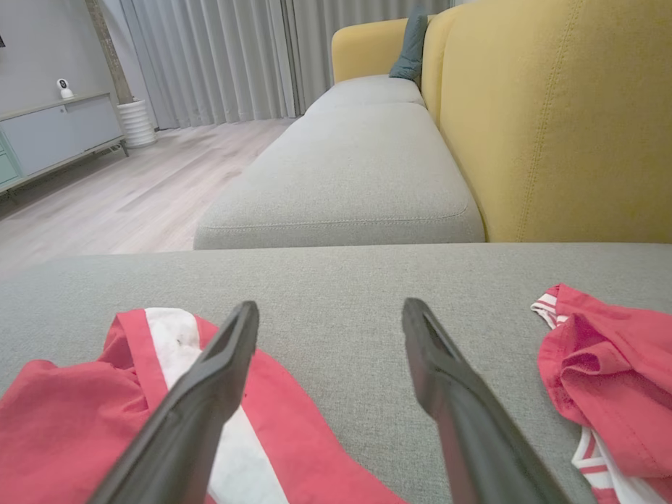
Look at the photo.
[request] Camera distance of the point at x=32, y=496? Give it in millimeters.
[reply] I'd say 174 millimeters.
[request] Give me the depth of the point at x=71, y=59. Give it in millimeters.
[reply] About 2822 millimeters.
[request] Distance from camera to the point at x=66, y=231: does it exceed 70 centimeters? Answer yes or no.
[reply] Yes.
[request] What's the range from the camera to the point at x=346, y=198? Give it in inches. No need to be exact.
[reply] It's about 27 inches away.
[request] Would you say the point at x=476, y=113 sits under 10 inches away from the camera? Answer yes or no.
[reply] No.
